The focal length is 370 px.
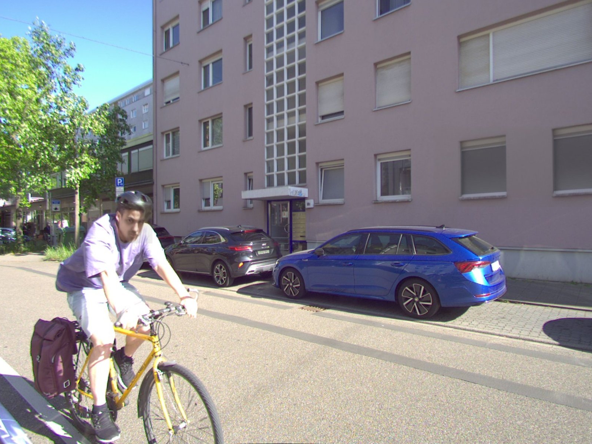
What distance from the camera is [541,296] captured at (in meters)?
7.22

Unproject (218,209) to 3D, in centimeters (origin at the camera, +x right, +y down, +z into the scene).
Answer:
(-351, -54, 1659)

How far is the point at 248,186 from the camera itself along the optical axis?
15402mm

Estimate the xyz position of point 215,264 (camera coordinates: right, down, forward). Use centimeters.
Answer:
(-209, 107, 950)

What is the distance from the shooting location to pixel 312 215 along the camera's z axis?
12.9 meters

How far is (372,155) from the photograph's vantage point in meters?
11.5

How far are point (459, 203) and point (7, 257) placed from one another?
2266 cm

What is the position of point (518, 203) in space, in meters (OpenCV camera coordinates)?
(5.29, -0.44, 8.99)

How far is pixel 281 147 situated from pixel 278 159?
1337mm

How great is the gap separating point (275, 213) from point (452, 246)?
9696 mm

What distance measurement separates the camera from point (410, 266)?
6.12m

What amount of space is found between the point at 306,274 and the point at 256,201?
25.1 ft

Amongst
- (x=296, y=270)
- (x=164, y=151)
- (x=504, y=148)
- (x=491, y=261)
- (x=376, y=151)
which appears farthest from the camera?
(x=164, y=151)

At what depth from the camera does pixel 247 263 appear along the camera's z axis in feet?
29.9

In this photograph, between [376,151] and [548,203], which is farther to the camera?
[376,151]

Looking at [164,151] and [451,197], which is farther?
[164,151]

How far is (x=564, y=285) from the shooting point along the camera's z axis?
26.5 ft

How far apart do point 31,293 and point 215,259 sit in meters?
4.34

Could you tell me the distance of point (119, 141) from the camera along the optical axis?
1959cm

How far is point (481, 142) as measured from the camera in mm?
9668

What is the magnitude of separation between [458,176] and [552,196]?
2.08 m

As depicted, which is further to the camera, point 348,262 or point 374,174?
point 374,174

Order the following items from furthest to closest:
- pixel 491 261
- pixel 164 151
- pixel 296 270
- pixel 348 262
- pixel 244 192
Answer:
pixel 164 151 → pixel 244 192 → pixel 296 270 → pixel 348 262 → pixel 491 261
